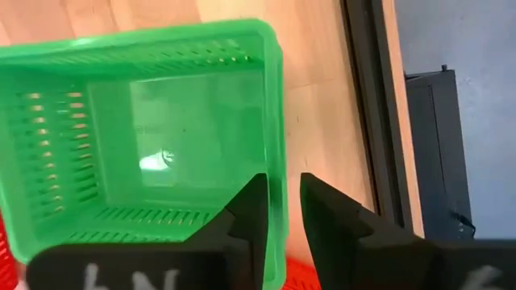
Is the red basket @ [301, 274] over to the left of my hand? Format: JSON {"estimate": false}
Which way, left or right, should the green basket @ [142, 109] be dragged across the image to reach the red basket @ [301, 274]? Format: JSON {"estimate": "right"}
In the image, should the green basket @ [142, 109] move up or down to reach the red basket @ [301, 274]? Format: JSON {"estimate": "down"}
